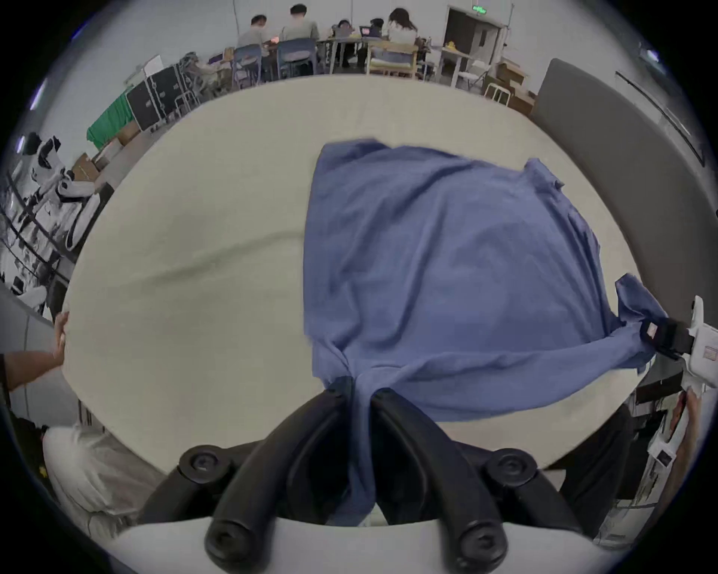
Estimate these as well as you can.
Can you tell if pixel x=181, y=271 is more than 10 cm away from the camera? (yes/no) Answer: yes
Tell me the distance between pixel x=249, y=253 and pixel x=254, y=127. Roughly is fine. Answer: 45 cm
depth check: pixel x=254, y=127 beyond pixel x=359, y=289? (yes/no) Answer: yes
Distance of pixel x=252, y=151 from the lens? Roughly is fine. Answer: 36 cm
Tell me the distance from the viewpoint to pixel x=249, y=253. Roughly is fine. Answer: 25 cm
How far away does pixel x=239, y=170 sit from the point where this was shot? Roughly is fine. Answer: 33 cm
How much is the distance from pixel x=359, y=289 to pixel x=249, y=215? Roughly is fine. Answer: 21 cm
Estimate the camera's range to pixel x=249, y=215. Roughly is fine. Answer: 28 cm
